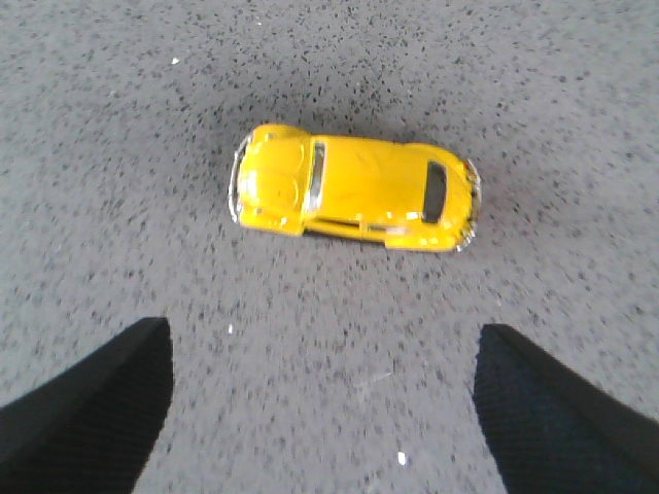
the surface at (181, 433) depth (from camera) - 23.4 cm
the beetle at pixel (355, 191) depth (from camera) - 20.7 cm
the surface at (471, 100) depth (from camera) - 24.6 cm
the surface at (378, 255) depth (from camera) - 24.0 cm
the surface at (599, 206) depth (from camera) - 23.8 cm
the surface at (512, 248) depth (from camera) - 23.8 cm
